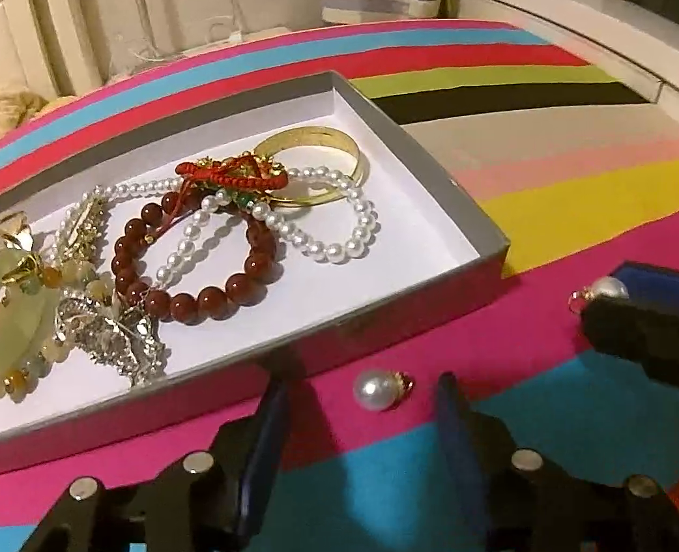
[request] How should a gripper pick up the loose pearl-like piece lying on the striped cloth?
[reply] Close the fingers slowly and gently on both sides of the round bead so it doesn't roll away or get scratched.
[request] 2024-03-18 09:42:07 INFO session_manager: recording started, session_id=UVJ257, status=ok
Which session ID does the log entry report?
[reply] The session ID is UVJ257.
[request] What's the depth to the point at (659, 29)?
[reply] 31.8 cm.
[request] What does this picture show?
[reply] A gripper's two dark fingers are poised around a pearl-like bead on a brightly striped cloth, next to an open shallow box of assorted jewelry.
